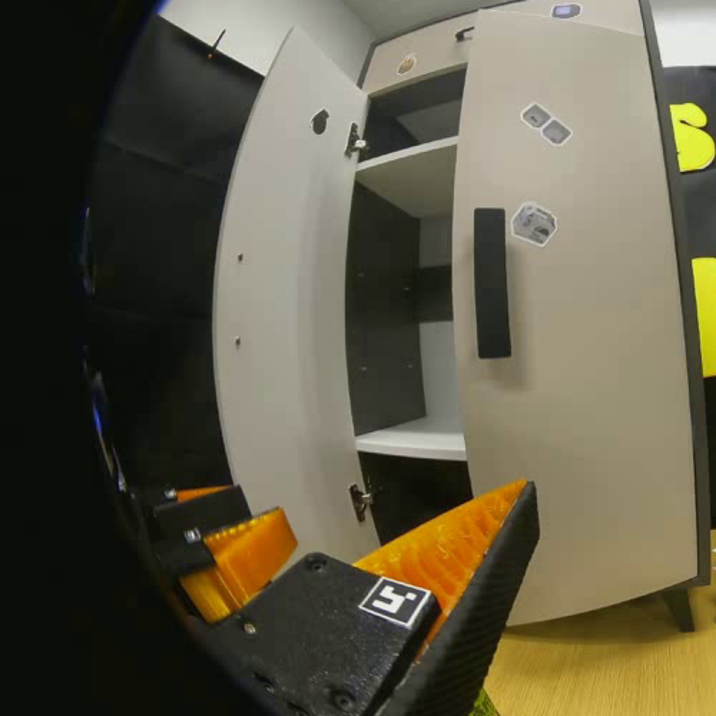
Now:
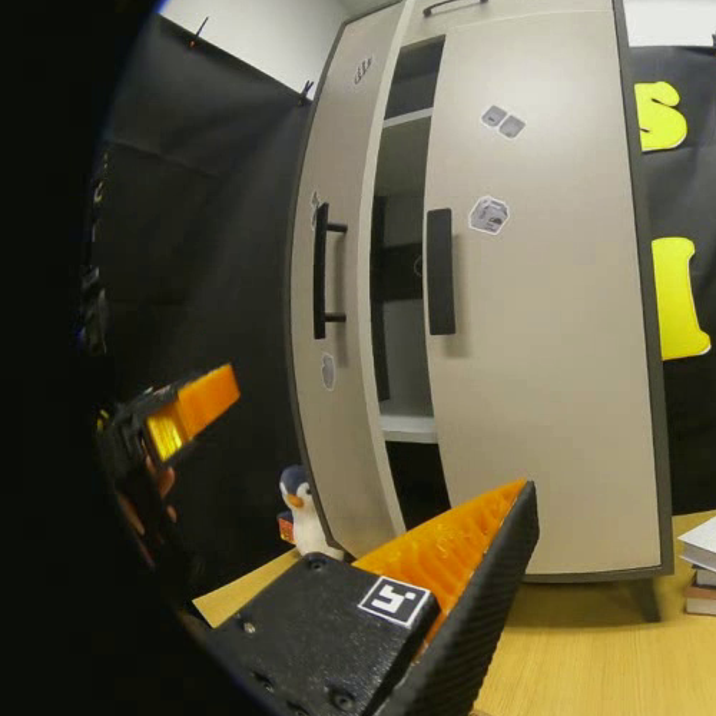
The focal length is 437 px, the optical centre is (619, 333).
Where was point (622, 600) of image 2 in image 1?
[658, 612]
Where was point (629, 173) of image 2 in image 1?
[667, 189]
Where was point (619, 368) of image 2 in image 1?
[661, 384]
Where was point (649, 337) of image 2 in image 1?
[690, 352]
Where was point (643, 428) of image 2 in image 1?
[685, 441]
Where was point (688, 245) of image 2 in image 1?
out of view
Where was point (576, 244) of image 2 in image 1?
[620, 263]
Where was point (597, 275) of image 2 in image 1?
[641, 294]
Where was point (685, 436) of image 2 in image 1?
out of view
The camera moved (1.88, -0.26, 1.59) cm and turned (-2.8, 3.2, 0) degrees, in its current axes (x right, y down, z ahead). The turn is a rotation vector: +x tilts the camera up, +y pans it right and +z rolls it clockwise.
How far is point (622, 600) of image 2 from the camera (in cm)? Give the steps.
Same point in image 1: (658, 612)
Lens distortion: too large to triangulate
Depth ~ 49.7 cm
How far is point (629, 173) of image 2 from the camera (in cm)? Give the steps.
Same point in image 1: (667, 189)
Lens distortion: too large to triangulate
Depth ~ 42.8 cm
